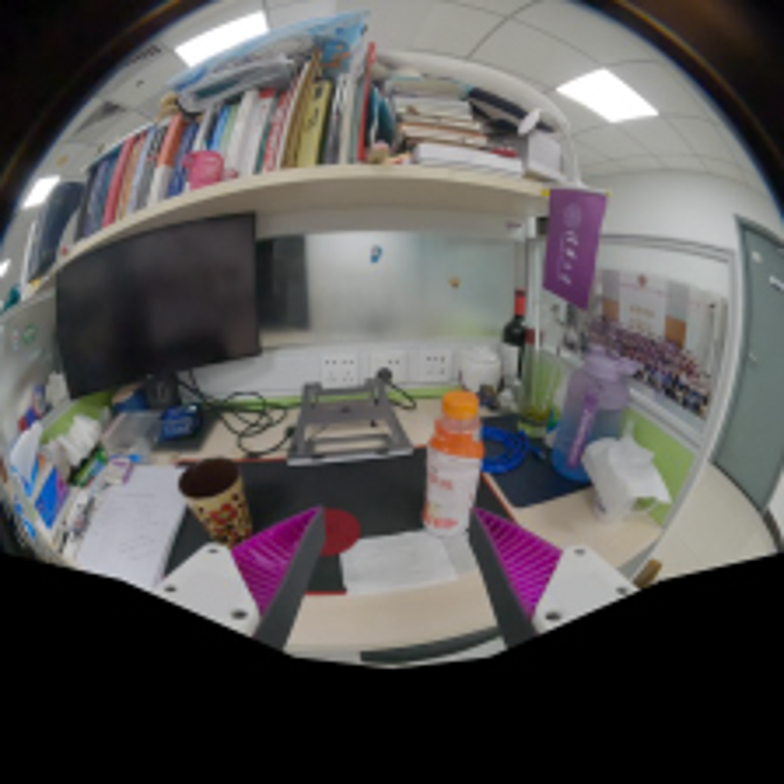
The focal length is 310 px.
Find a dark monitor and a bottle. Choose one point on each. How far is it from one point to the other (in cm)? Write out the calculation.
Dark monitor: at (176, 299), depth ≈ 49.1 cm
Bottle: at (456, 449), depth ≈ 30.4 cm
Offset across the image ≈ 57.0 cm
Depth offset = 49.1 − 30.4 = 18.7 cm
Total distance = √(offset across the image² + depth offset²) = √(57.0² + 18.7²) = 60.0 cm
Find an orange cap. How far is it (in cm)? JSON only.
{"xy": [456, 404], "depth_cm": 28.9}
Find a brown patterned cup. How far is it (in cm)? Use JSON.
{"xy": [197, 484], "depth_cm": 33.3}
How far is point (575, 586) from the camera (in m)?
0.065
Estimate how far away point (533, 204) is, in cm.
47.8
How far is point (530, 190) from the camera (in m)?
0.403
